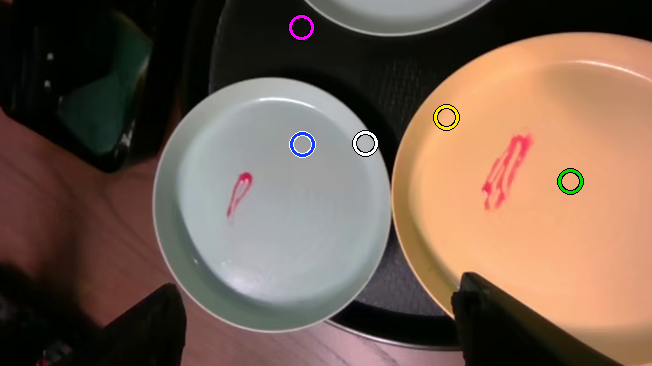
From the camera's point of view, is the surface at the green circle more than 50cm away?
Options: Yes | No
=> No
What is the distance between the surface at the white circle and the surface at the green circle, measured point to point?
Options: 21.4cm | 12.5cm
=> 12.5cm
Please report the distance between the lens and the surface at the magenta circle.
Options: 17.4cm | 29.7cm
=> 29.7cm
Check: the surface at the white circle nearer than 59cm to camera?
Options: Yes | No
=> Yes
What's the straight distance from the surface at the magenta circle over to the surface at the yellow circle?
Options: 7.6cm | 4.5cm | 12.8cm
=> 12.8cm
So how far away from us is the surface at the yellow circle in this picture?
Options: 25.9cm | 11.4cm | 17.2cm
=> 25.9cm
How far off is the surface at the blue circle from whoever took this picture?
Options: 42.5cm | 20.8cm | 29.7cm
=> 29.7cm
